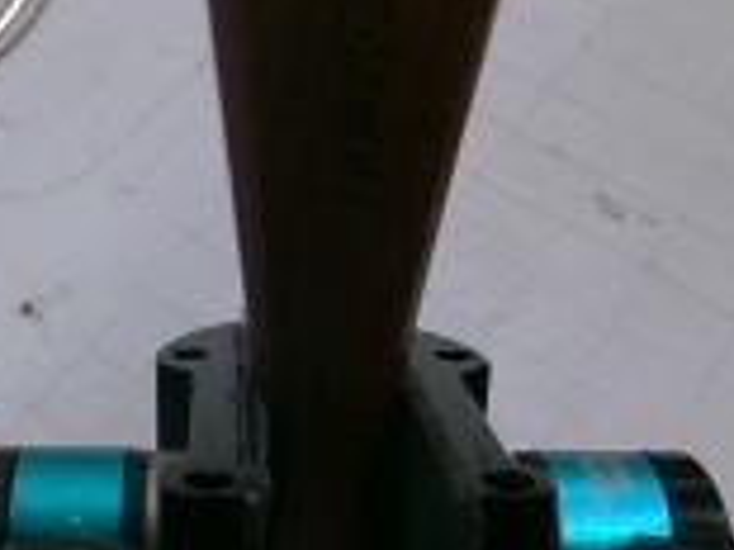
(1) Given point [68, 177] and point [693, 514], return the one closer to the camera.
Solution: Looking at point [68, 177] and point [693, 514], the camera sits closer to point [693, 514].
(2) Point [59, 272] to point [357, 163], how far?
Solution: Measured in 3D, the distance from point [59, 272] to point [357, 163] is 7.1 in.
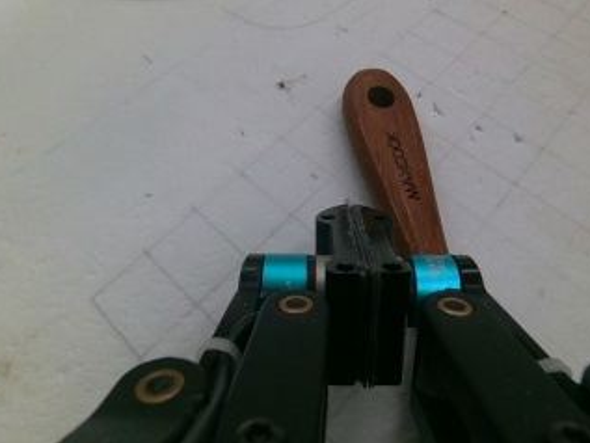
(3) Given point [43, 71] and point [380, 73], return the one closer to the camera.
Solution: Looking at point [43, 71] and point [380, 73], the camera sits closer to point [380, 73].
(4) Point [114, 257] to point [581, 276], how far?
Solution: Measured in 3D, the distance from point [114, 257] to point [581, 276] is 5.6 in.
